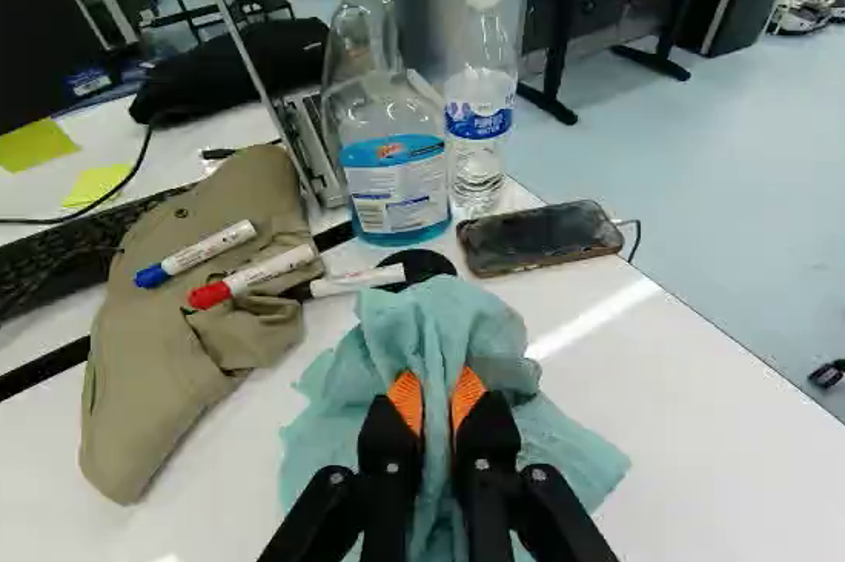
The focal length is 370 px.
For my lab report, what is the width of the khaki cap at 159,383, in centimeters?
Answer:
28.6 cm
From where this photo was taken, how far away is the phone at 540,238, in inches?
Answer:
14.9 in
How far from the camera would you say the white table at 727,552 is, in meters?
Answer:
0.222 m
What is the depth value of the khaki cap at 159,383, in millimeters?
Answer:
292 mm
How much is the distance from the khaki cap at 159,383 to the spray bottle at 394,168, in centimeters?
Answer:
26.4 cm
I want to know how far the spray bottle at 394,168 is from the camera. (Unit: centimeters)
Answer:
32.5 cm
